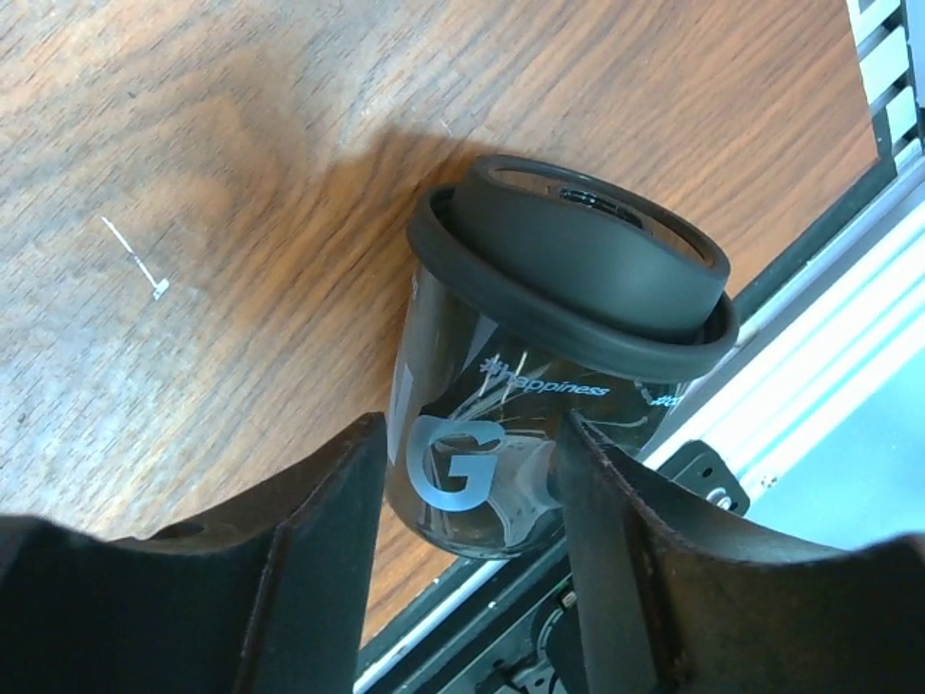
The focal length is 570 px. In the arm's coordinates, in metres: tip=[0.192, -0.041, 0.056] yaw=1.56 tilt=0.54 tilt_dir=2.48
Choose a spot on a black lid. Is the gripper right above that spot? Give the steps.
Black lid: at (580, 266)
Going straight down, the gripper lands at: (468, 424)
Error right in the image ≈ 0.022 m
Error up in the image ≈ 0.044 m
Image right, in the arm's axes = (cos(yaw), sin(yaw)) = (cos(1.56), sin(1.56)) = (0.011, 1.000)
Image up, in the arm's axes = (-sin(yaw), cos(yaw)) = (-1.000, 0.011)
Move = error right × image right + error up × image up = 0.022 × (0.011, 1.000) + 0.044 × (-1.000, 0.011) = (-0.044, 0.022) m
Target = tip + move = (0.192, -0.041) + (-0.044, 0.022) = (0.148, -0.019) m
Distance to move = √((-0.044)² + 0.022²) = 0.049 m
Lined up (within 0.02 m)? 0.049 ≥ 0.02, so no
